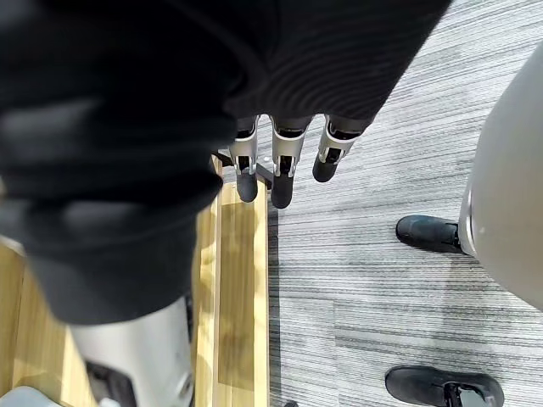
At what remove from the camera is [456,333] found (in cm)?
46.9

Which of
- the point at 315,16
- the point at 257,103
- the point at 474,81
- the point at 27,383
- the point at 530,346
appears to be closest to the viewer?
the point at 315,16

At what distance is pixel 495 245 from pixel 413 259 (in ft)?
1.45

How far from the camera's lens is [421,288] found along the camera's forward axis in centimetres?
50.5

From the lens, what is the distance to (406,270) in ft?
1.71

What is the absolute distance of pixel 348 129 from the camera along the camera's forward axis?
11.1 cm

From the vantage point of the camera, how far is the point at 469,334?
45.9 cm

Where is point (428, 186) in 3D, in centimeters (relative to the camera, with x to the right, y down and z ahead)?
(33.7, -5.3, 52.3)

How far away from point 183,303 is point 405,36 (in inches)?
3.09

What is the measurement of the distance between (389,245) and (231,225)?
358mm

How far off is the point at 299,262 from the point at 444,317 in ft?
1.01

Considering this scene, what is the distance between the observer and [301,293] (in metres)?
0.62

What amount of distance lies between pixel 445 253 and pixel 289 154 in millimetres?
502

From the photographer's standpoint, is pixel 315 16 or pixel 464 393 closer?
pixel 315 16

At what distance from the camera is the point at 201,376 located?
1.295ft

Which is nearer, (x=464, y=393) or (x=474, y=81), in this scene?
(x=464, y=393)

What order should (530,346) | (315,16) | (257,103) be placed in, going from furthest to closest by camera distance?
(530,346) → (257,103) → (315,16)

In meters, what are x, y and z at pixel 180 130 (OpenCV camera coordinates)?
(-0.016, -0.015, 0.048)

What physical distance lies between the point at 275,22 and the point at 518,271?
153 mm

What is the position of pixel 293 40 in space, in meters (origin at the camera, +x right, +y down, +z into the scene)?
(0.006, -0.035, 0.052)

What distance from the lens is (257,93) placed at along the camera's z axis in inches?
2.63

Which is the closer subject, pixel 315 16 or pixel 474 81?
pixel 315 16

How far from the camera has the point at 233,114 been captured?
0.07 meters
